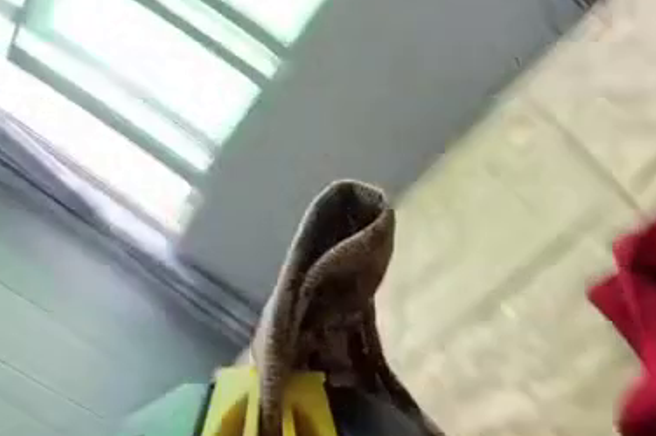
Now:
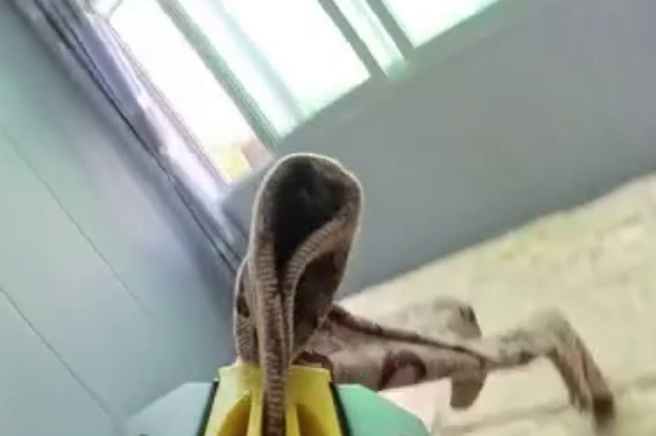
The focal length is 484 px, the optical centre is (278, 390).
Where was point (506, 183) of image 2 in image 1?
[414, 136]
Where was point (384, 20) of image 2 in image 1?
[252, 31]
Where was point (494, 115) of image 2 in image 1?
[380, 78]
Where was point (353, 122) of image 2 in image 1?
[263, 135]
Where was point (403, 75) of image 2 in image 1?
[288, 75]
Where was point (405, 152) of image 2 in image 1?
[313, 142]
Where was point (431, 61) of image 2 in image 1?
[307, 53]
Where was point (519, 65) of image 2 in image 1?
[384, 24]
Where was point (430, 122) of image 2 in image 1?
[324, 107]
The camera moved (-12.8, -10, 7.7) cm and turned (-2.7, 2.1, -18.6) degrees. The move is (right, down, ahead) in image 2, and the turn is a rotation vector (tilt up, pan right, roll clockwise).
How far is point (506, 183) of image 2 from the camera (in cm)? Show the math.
Same point in image 1: (414, 136)
Lens distortion: too large to triangulate
Estimated depth ≈ 215.6 cm
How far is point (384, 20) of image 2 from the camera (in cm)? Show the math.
Same point in image 1: (252, 31)
Lens distortion: too large to triangulate
Estimated depth ≈ 202.6 cm
